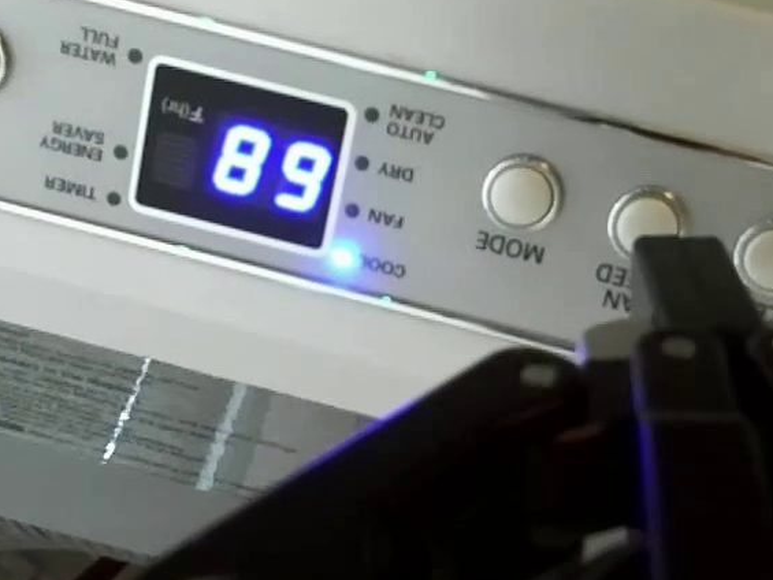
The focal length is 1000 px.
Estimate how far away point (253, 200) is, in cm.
20.4
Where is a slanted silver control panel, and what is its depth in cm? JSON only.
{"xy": [457, 257], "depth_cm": 20.3}
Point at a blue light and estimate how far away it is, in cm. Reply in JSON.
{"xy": [344, 259], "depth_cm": 20.5}
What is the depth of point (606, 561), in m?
0.094
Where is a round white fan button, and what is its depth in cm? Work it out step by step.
Location: (643, 214)
Edge pixels: (609, 231), (680, 203)
Size in pixels = sqrt((680 - 609)^2 + (231 - 203)^2) = 76 px
Physical size: about 1.5 cm
Depth = focal length * physical size / size in pixels = 1000 * 1.5 / 76 = 19.7 cm
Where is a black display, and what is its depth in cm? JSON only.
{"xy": [177, 174], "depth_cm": 20.5}
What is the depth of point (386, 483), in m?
0.100
